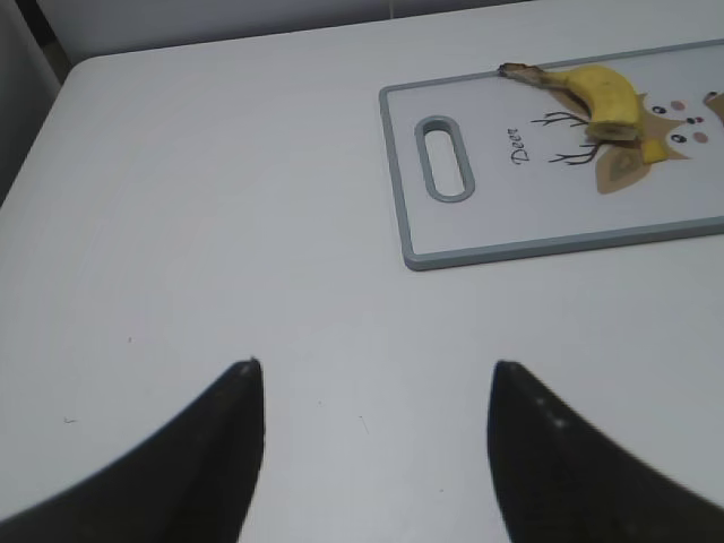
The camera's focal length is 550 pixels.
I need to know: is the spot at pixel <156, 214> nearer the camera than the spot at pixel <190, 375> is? no
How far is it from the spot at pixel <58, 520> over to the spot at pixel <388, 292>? roughly 13.6 inches
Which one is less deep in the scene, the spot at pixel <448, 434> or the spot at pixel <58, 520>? the spot at pixel <58, 520>
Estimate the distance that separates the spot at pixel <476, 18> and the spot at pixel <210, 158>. roughly 13.2 inches
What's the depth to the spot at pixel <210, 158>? roughly 20.6 inches
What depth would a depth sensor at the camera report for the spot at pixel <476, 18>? roughly 24.6 inches
